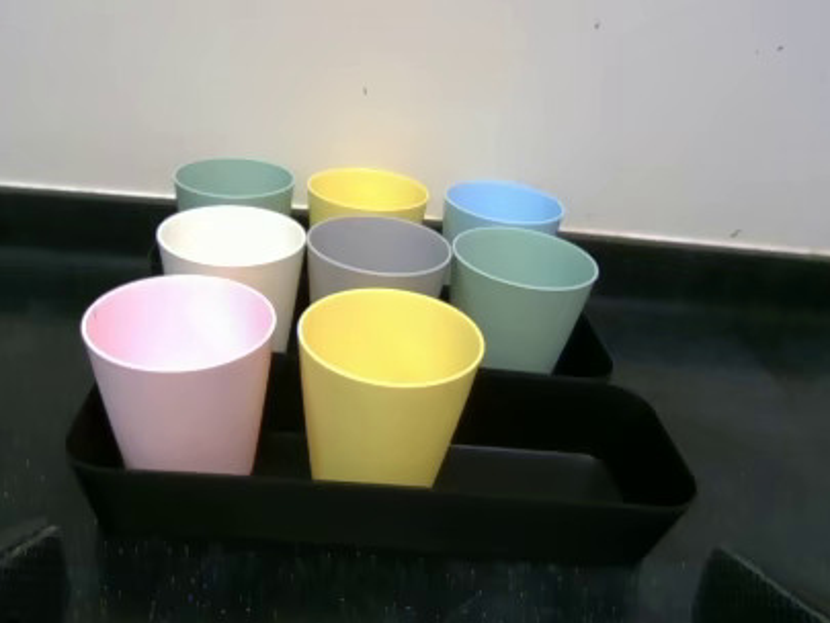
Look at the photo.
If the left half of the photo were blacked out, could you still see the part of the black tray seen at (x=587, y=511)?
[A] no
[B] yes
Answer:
B
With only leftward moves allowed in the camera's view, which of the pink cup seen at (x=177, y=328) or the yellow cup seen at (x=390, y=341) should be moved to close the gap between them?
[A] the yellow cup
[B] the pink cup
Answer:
A
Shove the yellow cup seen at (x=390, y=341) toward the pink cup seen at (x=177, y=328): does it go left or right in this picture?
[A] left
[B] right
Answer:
A
